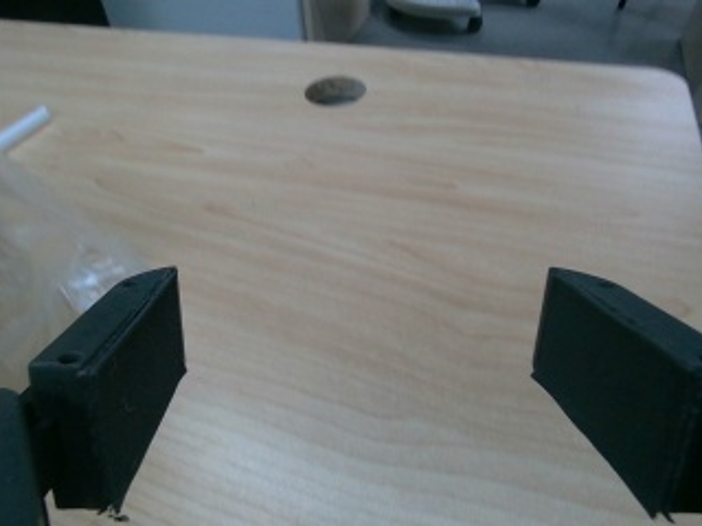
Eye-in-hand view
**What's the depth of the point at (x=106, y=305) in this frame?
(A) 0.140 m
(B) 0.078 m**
B

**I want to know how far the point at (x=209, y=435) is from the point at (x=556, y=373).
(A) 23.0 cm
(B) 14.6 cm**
B

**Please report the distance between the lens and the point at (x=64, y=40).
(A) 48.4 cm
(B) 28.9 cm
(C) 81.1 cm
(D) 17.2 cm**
A

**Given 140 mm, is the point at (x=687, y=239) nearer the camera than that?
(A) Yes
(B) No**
B

